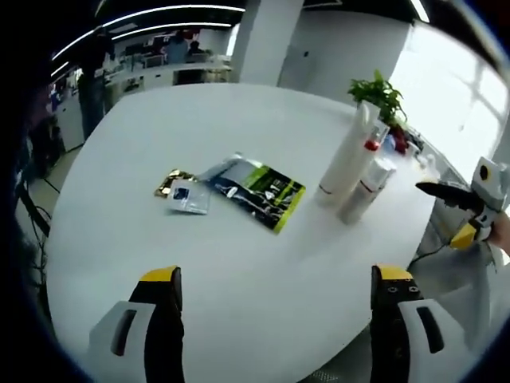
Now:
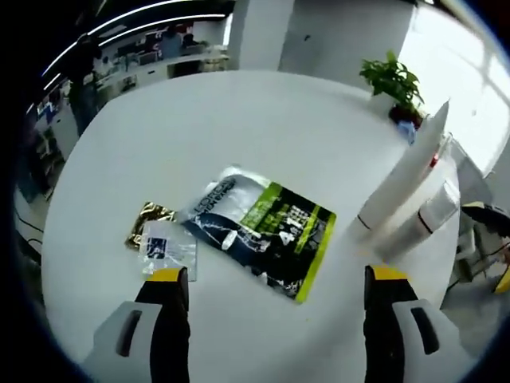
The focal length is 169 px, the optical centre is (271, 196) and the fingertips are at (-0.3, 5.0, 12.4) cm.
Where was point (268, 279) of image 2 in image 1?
[255, 216]
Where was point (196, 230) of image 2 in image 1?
[210, 186]
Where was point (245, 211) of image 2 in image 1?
[243, 178]
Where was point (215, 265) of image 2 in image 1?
[221, 205]
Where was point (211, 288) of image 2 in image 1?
[216, 219]
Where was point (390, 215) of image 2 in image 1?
[341, 183]
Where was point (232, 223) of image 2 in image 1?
[235, 183]
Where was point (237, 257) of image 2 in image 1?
[236, 201]
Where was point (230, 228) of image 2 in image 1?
[233, 186]
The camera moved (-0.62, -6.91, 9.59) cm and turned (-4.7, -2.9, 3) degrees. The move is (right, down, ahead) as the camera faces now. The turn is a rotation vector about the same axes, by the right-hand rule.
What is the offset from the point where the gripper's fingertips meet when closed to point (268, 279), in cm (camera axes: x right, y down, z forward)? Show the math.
Same point in image 1: (255, 216)
Lens distortion: too large to triangulate
Estimated depth: about 14.6 cm
Right of the camera: about -0.3 cm
Down from the camera: about 7.9 cm
Offset = (right, down, depth) - fingertips = (-0.3, 7.9, 14.6) - (-0.3, 5.0, 12.4) = (0.0, 2.9, 2.2) cm
Between the fingers? no
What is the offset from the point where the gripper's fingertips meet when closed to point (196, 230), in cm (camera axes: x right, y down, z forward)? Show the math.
Same point in image 1: (210, 186)
Lens distortion: too large to triangulate
Estimated depth: about 16.3 cm
Right of the camera: about -7.9 cm
Down from the camera: about 3.6 cm
Offset = (right, down, depth) - fingertips = (-7.9, 3.6, 16.3) - (-0.3, 5.0, 12.4) = (-7.6, -1.4, 3.9) cm
Between the fingers? no
